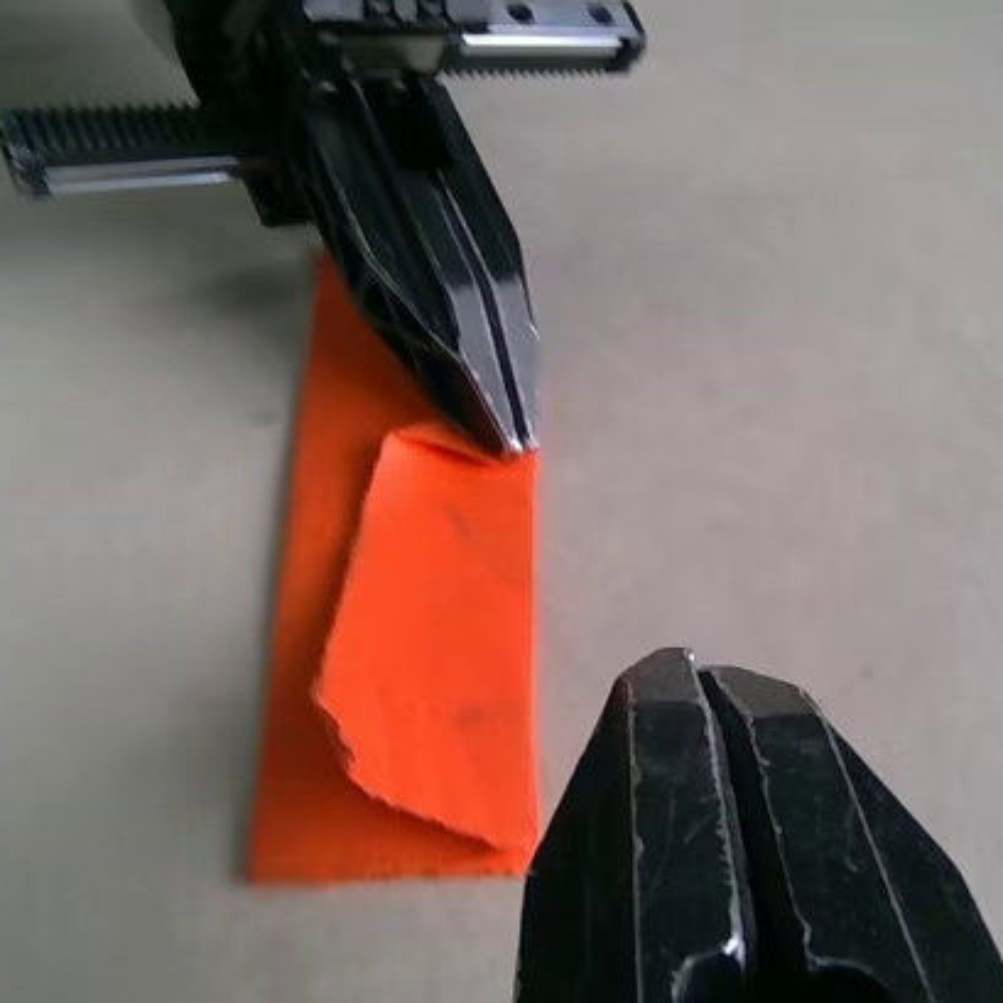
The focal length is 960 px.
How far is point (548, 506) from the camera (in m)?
0.177
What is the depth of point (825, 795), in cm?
7.1
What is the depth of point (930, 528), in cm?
18.2
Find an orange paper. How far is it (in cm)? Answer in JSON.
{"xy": [400, 761], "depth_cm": 14.3}
